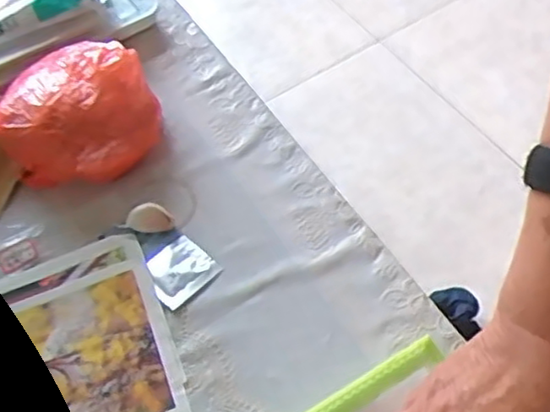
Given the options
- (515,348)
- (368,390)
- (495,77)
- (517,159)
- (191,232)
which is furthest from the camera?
(495,77)

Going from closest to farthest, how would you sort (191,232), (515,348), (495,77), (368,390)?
(515,348)
(368,390)
(191,232)
(495,77)

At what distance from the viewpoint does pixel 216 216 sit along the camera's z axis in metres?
0.546

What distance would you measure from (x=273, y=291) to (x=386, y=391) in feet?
0.363

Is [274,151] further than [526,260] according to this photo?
Yes

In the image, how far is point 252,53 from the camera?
1443 millimetres

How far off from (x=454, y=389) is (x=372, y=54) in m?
1.075

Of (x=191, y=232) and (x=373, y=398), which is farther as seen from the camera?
(x=191, y=232)

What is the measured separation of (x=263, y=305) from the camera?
19.50 inches

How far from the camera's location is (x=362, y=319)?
48.2cm

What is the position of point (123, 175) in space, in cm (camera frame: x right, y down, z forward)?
(-12.5, -2.6, 56.9)

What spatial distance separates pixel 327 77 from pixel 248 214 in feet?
2.805

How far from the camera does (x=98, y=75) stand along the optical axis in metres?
0.557

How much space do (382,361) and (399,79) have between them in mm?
937

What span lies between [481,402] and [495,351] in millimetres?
28

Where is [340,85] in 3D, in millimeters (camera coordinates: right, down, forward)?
(127, -236, 1327)

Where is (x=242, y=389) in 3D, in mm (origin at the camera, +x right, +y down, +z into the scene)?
(-22, 125, 462)

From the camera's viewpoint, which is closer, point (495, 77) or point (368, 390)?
point (368, 390)

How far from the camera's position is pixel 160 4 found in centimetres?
68.3

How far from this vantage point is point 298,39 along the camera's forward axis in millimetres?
1428

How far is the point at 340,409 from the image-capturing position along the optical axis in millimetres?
445

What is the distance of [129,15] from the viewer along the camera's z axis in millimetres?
667

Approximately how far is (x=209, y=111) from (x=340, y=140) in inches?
26.90
